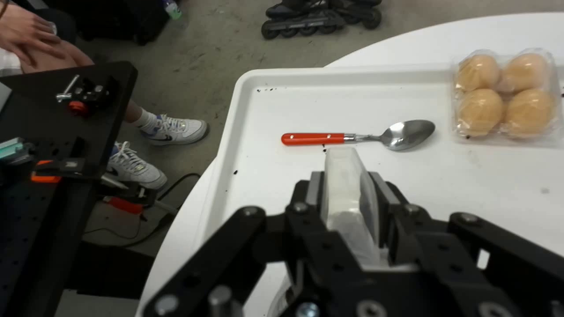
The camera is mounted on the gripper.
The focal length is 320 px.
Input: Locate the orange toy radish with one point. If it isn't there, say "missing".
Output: missing
